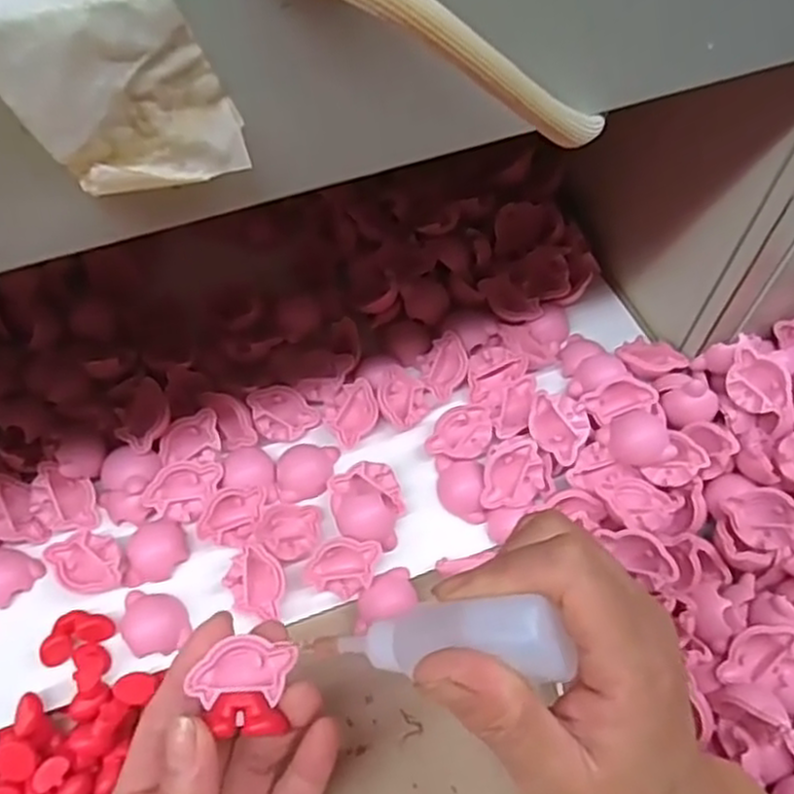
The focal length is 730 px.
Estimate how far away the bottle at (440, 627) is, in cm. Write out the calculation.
Endpoints: (334, 641), (573, 641)
True size ≈ 7.1 cm
Apparent size = 573 − 334 = 239 px
Depth = focal length × true size ÷ apparent size = 730 × 7.1 ÷ 239 = 21.7 cm
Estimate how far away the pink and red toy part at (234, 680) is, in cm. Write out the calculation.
Endpoints: (184, 685), (286, 685)
True size ≈ 3.6 cm
Apparent size = 286 − 184 = 102 px
Depth = focal length × true size ÷ apparent size = 730 × 3.6 ÷ 102 = 25.8 cm
